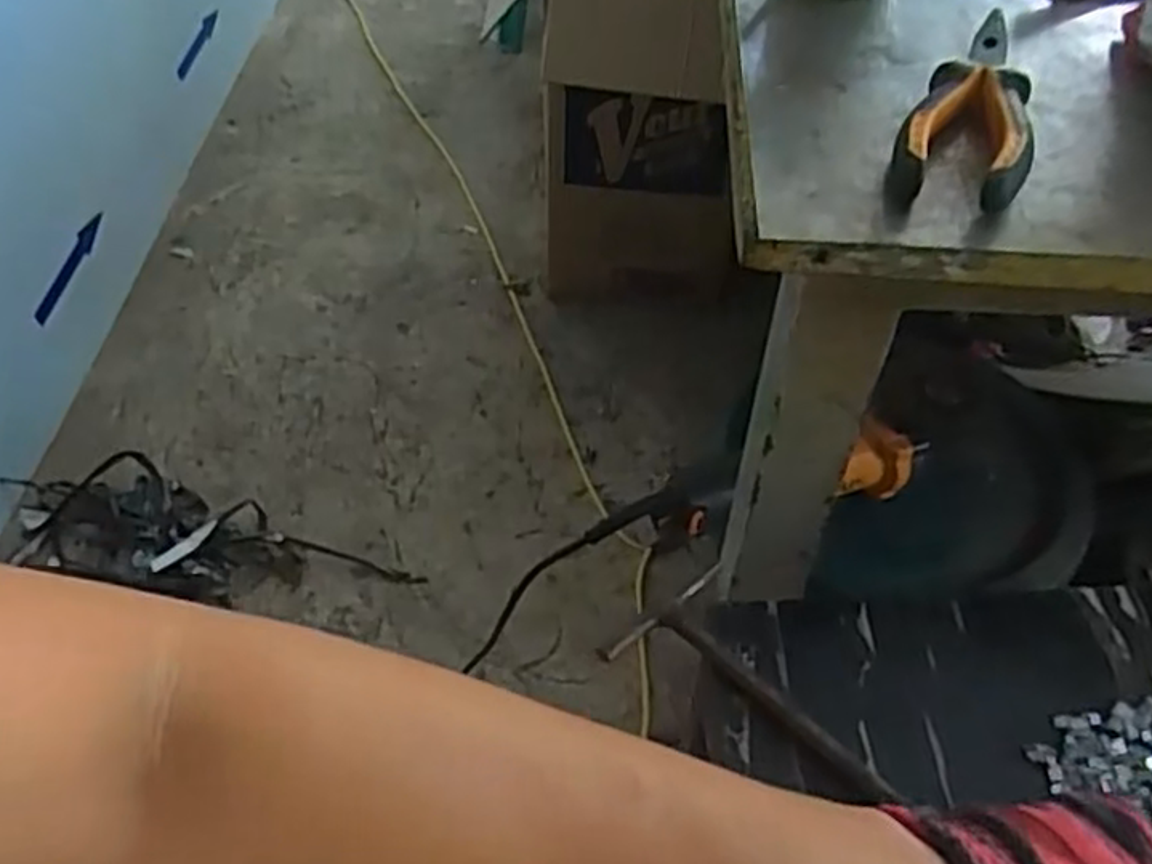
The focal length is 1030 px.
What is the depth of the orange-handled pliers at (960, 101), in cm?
46.9
